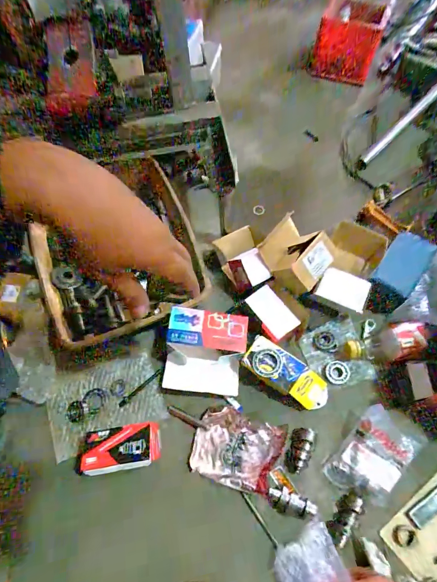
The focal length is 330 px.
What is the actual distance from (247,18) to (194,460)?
569 mm

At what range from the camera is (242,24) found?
39.6 cm

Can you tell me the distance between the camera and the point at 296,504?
0.449 meters

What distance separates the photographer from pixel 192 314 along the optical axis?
0.540 meters

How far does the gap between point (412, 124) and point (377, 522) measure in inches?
31.03

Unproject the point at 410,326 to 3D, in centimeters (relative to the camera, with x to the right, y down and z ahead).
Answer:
(31.2, 6.0, 53.2)

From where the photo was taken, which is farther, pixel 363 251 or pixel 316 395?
pixel 363 251

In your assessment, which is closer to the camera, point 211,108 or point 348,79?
point 211,108

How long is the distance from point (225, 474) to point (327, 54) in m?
0.747

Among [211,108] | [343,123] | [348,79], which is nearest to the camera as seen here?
[211,108]

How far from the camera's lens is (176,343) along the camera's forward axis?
0.520m

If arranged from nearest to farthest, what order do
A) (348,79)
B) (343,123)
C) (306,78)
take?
(306,78) < (348,79) < (343,123)

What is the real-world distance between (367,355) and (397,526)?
0.259 metres

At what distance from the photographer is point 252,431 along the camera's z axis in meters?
0.501

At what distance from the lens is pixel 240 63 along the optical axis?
488 mm

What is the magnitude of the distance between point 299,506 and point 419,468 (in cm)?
19.7

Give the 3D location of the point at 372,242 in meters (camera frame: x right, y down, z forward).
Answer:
(0.277, -0.083, 0.609)

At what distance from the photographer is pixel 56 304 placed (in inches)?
23.51

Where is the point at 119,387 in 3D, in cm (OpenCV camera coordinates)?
(-17.3, 17.2, 56.5)

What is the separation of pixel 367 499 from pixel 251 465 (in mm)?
173

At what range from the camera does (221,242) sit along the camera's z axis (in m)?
0.664

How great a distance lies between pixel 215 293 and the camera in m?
0.612

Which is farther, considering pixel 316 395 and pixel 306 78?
pixel 306 78
